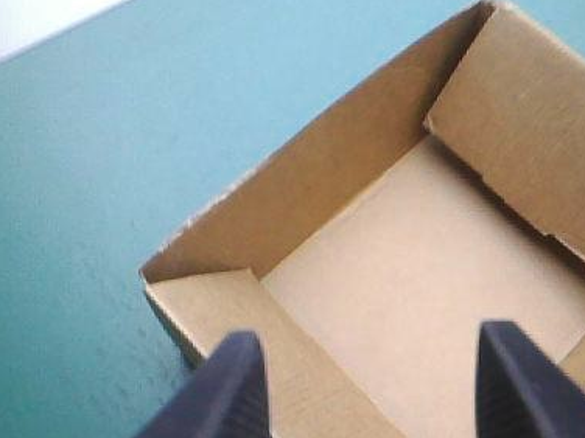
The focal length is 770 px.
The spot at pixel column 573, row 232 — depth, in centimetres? In this image, the depth of the spot at pixel column 573, row 232 is roughly 49.7 centimetres.
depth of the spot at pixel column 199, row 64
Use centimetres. The estimated depth of the spot at pixel column 199, row 64 from the camera is 62.7 centimetres.
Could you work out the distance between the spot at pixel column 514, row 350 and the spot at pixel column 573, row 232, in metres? Between the spot at pixel column 514, row 350 and the spot at pixel column 573, row 232, the distance is 0.424 metres.
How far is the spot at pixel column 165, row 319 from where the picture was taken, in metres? The distance between the lens and the spot at pixel column 165, row 319 is 0.416 metres.
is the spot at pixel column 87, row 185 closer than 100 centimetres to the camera Yep.
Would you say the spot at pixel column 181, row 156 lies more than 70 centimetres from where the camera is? Nope.
